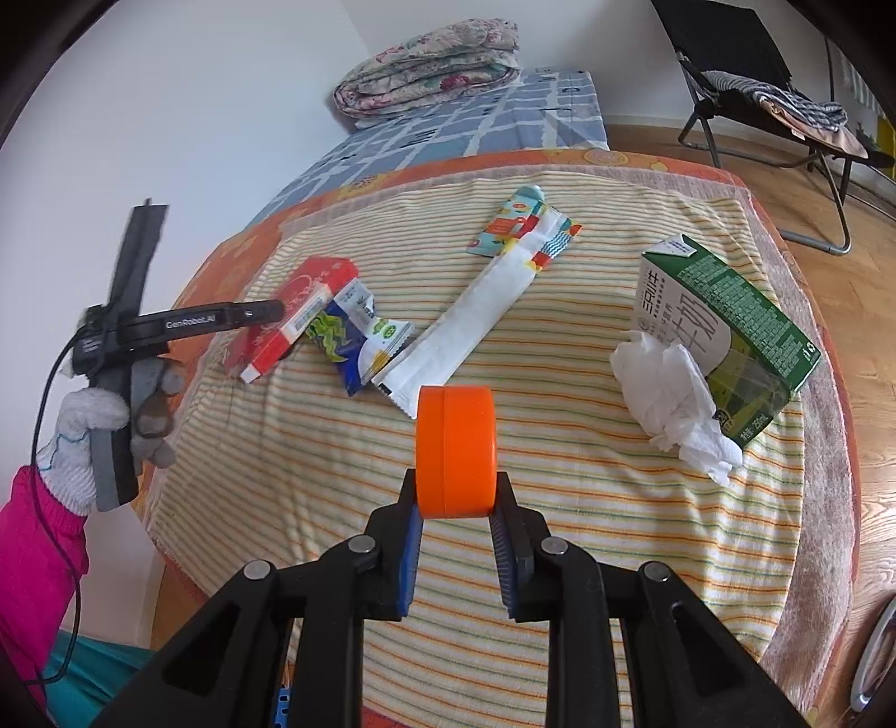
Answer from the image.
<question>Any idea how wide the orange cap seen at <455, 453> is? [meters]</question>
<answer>0.023 m</answer>
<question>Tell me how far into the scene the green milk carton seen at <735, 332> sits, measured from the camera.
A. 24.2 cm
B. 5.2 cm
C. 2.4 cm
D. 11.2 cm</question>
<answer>D.</answer>
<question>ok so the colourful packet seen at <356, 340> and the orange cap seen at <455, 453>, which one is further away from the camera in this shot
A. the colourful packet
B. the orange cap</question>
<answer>A.</answer>
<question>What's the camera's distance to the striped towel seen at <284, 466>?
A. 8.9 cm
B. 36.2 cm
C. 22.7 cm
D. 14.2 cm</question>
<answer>C.</answer>
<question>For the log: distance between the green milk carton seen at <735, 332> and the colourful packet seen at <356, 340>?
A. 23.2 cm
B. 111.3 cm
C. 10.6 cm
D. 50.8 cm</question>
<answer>A.</answer>
